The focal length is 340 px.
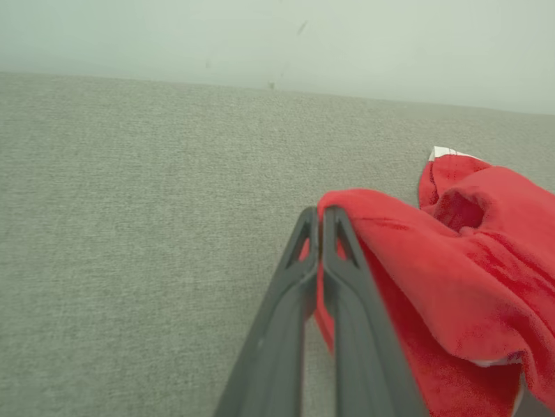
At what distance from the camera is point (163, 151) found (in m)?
0.229

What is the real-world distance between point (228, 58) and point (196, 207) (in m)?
0.310

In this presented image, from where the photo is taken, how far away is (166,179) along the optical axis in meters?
0.213

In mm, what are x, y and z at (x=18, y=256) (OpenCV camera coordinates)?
(-120, 22, 169)

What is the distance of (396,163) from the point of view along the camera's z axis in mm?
257

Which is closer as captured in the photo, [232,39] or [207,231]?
[207,231]

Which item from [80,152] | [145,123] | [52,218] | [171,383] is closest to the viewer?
[171,383]

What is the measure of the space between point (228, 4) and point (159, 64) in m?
0.118

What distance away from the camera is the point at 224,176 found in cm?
22.1

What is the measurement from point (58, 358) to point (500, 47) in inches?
24.19

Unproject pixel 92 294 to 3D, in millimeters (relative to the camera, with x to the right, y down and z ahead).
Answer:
(-82, 38, 162)

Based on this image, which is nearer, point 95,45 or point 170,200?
point 170,200

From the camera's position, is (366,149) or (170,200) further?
(366,149)

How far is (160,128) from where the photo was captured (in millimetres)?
246

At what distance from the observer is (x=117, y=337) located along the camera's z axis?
15.2cm

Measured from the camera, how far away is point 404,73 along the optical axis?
48.6cm

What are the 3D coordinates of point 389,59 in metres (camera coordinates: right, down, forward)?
(0.160, -0.215, 0.466)

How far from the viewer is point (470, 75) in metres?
0.501

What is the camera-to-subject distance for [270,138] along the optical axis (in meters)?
0.254

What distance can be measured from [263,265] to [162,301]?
5.0cm

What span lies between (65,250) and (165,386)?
0.269 feet

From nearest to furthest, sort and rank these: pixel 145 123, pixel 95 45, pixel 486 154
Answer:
pixel 145 123 < pixel 486 154 < pixel 95 45

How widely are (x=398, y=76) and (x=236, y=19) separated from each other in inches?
9.82
